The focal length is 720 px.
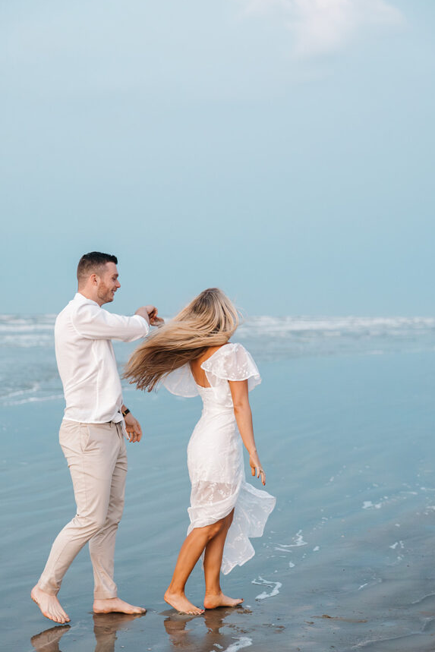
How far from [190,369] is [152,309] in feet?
1.38

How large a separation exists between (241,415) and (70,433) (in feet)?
3.07

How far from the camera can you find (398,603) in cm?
396

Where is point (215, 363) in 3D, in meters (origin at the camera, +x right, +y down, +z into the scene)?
(-0.01, 0.21, 4.02)

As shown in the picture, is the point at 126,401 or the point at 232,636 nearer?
the point at 232,636

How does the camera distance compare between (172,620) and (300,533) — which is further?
(300,533)

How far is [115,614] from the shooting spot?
389 centimetres

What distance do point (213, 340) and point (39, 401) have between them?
739 centimetres

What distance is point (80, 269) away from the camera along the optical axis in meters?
3.97

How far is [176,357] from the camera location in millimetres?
4157

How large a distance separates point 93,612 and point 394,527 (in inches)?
97.4

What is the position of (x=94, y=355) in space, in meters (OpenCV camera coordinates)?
(-0.66, 0.16, 3.84)

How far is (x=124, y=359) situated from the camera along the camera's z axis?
16.0 metres

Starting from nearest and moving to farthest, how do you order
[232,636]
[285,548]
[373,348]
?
[232,636] < [285,548] < [373,348]

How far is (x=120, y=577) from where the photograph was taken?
4.47m

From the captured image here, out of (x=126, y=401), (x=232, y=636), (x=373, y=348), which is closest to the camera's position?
(x=232, y=636)

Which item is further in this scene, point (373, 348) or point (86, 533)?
point (373, 348)

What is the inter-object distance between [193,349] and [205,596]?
1409 millimetres

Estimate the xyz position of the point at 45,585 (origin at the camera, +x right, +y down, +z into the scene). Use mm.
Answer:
(-906, 1372, 3756)

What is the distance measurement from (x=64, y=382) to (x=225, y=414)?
3.03 feet

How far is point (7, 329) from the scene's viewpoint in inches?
1054

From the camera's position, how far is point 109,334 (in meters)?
3.78

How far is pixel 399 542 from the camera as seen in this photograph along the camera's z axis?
5.06 meters
